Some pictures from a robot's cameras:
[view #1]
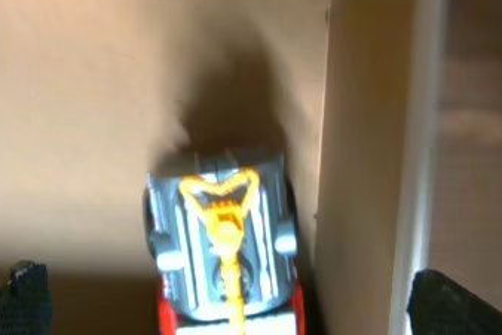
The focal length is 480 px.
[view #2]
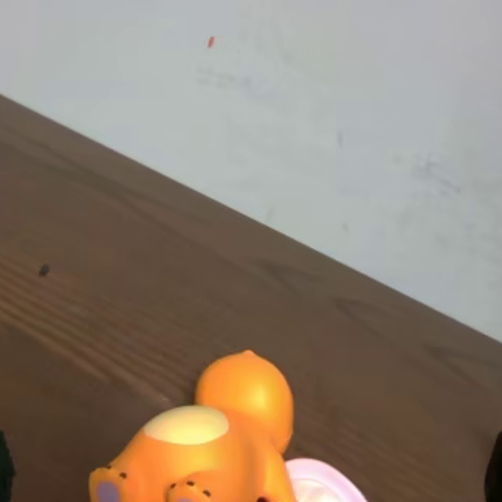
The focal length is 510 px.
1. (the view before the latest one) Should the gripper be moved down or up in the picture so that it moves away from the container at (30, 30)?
down
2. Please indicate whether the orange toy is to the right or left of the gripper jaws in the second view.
left
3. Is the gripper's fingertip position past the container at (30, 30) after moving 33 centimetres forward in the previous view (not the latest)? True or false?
true
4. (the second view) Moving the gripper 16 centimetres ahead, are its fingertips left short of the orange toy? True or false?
false
